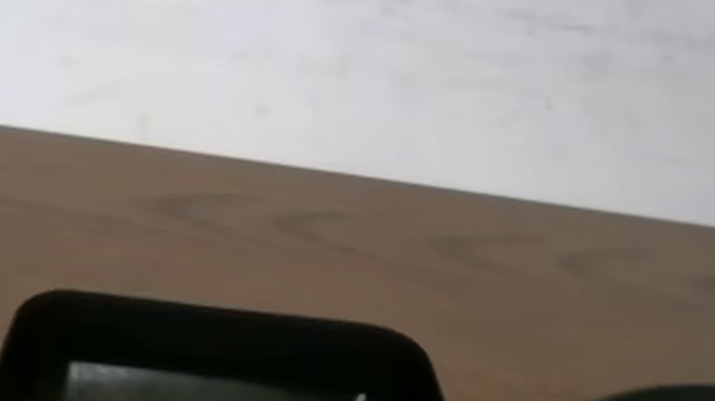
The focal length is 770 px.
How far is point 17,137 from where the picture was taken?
561mm

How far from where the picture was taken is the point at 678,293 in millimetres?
572

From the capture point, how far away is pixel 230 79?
58.6 centimetres

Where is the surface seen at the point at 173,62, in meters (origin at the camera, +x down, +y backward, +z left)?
(-0.104, -0.574, 0.140)

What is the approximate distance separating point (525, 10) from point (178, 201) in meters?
0.285

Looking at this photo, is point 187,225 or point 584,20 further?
point 584,20

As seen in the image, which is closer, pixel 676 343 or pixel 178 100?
pixel 676 343

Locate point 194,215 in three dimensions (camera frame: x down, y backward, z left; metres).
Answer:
(0.010, -0.511, 0.111)

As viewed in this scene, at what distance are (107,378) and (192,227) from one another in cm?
17.3

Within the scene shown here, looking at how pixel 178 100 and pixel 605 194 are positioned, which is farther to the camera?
pixel 605 194

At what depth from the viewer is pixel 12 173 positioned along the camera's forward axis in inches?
20.00

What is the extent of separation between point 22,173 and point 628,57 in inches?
17.78

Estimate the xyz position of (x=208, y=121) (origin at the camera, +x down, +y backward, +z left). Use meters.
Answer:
(-0.062, -0.597, 0.118)

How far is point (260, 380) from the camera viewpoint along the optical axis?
361 mm

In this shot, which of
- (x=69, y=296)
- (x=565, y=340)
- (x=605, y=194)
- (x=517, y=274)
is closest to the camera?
(x=69, y=296)

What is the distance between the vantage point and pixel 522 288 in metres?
0.527

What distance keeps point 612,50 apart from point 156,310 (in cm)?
42.5

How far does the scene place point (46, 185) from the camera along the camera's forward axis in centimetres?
50.5

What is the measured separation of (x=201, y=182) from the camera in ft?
1.834

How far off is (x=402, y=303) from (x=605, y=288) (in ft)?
0.526

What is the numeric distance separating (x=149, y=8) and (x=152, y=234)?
0.594 feet

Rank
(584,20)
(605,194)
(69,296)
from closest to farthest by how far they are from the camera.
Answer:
1. (69,296)
2. (584,20)
3. (605,194)

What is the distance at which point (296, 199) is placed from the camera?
0.569 meters
